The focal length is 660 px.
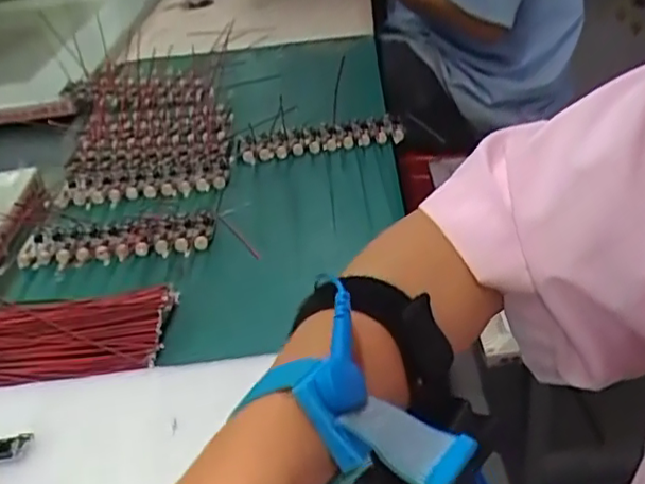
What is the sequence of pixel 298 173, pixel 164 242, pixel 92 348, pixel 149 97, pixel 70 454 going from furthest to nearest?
pixel 149 97 > pixel 298 173 > pixel 164 242 > pixel 92 348 > pixel 70 454

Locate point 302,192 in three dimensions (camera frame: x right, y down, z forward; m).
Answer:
(-0.017, -0.042, 0.567)

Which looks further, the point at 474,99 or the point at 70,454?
the point at 474,99

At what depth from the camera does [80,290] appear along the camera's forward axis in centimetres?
50.5

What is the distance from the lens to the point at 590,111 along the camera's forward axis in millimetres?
276

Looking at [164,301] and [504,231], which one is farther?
[164,301]

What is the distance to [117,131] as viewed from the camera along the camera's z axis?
729mm

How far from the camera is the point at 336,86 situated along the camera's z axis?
0.86m

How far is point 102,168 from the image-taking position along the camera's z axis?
65.9cm

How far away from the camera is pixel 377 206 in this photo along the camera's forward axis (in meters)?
0.56

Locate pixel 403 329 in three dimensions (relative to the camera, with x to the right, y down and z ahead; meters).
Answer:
(0.030, 0.032, 0.242)

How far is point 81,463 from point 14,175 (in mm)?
347

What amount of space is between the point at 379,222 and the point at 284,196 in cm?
8.3

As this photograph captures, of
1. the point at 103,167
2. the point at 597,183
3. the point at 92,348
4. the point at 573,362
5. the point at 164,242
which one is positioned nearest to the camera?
the point at 597,183

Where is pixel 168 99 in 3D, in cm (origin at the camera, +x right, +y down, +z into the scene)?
(-18.2, -16.8, 77.7)

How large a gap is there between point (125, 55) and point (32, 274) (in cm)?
52.9

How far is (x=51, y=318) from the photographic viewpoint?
442 mm

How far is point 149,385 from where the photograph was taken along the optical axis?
388 millimetres

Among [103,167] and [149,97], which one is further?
[149,97]

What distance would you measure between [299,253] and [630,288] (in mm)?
290

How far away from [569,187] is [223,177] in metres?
0.40

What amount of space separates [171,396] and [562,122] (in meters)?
0.26

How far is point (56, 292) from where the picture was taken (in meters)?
0.50
